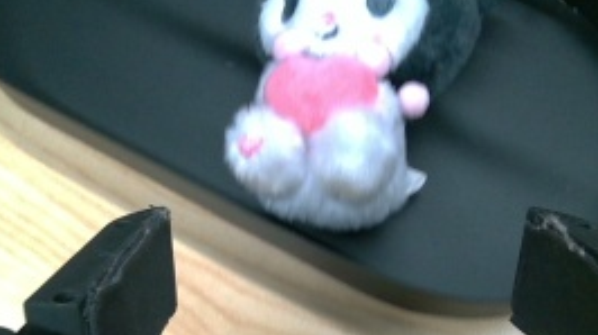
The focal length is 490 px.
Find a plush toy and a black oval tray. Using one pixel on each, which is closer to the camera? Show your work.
Plush toy: at (340, 95), depth ≈ 13.7 cm
Black oval tray: at (572, 95), depth ≈ 18.8 cm
Depths: 13.7 < 18.8
Answer: plush toy
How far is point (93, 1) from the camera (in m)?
0.215
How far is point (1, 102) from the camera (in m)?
0.201
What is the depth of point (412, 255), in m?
0.169
